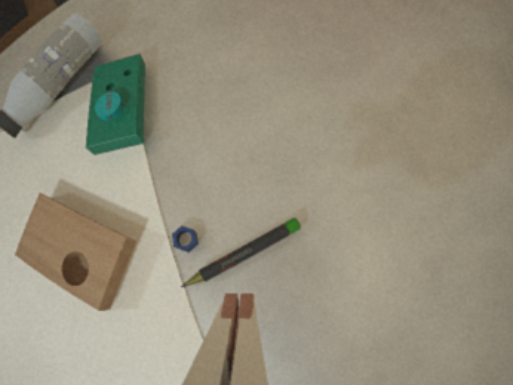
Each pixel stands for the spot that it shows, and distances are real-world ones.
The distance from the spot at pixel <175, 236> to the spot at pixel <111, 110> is 0.112 metres.
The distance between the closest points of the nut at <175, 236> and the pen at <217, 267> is 0.015 metres.
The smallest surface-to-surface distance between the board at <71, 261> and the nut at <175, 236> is 0.030 metres.
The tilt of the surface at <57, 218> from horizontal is 0 deg.
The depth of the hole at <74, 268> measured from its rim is 0.014 metres.
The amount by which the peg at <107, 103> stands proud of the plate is 0.008 metres.
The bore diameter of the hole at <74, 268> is 0.025 metres.
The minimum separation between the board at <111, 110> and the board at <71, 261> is 0.048 metres.
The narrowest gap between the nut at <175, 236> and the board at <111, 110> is 0.078 metres.
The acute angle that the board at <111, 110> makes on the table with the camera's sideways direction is 81 deg.
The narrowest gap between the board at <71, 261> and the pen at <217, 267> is 0.045 metres.
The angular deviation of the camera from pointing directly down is 18 deg.
